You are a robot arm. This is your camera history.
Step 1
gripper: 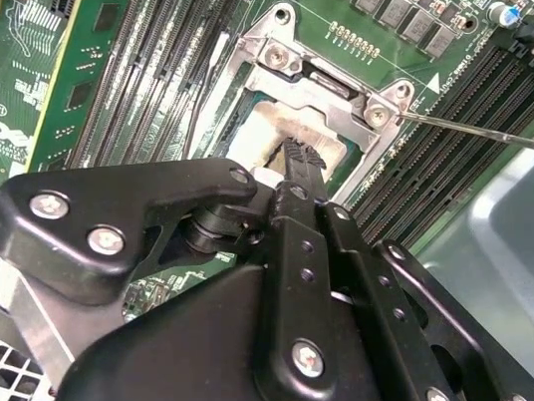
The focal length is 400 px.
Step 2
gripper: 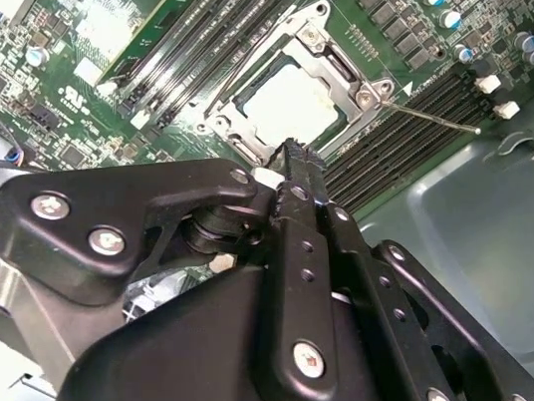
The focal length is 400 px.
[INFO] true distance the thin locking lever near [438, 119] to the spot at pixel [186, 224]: 17.7 cm
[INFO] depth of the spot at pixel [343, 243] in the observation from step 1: 10.8 cm
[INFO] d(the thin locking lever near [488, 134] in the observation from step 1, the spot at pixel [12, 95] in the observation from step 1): 17.4 cm
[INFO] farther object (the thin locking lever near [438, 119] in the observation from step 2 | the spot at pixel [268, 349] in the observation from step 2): the thin locking lever near [438, 119] in the observation from step 2
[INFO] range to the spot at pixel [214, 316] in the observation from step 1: 6.9 cm
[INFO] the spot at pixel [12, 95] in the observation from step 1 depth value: 15.6 cm
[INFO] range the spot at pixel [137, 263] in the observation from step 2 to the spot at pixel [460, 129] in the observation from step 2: 21.4 cm
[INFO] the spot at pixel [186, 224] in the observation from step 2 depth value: 10.8 cm
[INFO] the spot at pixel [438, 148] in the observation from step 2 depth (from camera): 23.7 cm
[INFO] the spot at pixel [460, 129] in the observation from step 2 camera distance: 22.7 cm
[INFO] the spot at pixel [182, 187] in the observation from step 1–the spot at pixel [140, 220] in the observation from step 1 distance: 1.8 cm
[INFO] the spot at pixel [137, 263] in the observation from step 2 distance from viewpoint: 7.1 cm
